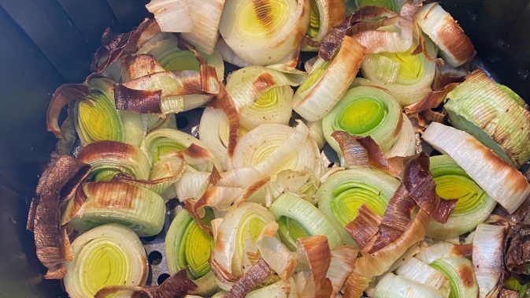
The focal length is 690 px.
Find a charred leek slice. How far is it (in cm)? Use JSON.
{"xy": [480, 165], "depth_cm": 23.9}
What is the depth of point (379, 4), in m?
0.264
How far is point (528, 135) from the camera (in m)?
0.245
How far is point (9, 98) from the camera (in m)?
0.230
